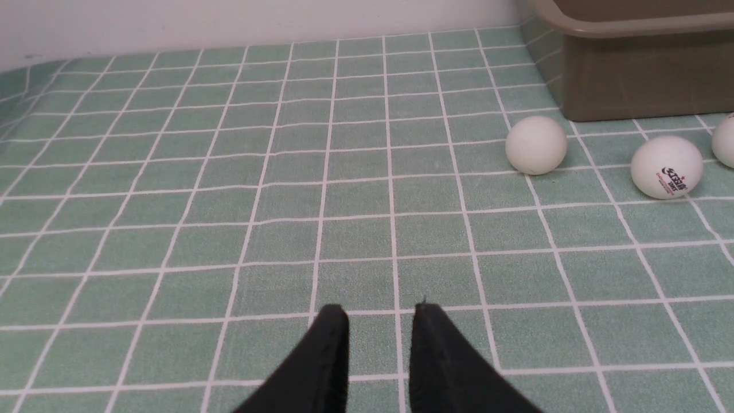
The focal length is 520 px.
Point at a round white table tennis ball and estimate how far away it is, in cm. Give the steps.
Location: (666, 170)
Edge pixels: (667, 135), (667, 198)
Size in pixels = 198 - 135 = 63 px
Physical size ~ 4.0 cm
Distance from the camera = focal length * physical size / size in pixels = 520 * 4.0 / 63 = 33.0 cm
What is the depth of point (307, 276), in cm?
31.2
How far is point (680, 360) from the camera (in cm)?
25.6
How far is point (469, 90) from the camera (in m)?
0.459
